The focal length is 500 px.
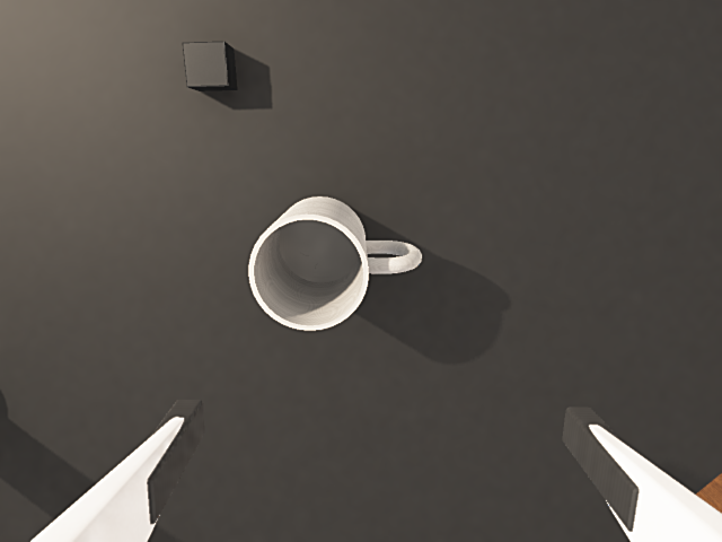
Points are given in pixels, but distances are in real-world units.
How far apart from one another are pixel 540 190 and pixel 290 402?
26.6cm

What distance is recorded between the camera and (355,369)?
1.381 feet

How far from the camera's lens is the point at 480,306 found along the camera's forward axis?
1.340ft

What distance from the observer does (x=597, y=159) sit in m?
0.381

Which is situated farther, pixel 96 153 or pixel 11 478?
pixel 11 478

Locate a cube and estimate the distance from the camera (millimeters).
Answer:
[210,66], 337 millimeters

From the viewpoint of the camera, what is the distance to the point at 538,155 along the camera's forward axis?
14.95 inches

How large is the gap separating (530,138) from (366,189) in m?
0.129

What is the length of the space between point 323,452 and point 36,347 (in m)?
0.254

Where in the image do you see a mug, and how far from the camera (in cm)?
[319,264], 39.5 cm

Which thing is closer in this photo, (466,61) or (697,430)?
(466,61)

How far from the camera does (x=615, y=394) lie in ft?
1.405

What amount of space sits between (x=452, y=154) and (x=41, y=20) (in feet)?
1.012

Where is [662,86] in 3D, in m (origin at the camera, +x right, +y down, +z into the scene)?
(0.221, -0.135, 0.368)

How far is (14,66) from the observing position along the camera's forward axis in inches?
14.25

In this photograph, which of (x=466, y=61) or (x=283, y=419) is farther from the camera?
(x=283, y=419)

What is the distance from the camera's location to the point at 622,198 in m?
0.388

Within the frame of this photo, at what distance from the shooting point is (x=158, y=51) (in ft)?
1.182

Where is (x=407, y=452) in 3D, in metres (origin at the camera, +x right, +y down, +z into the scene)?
(0.041, 0.158, 0.440)
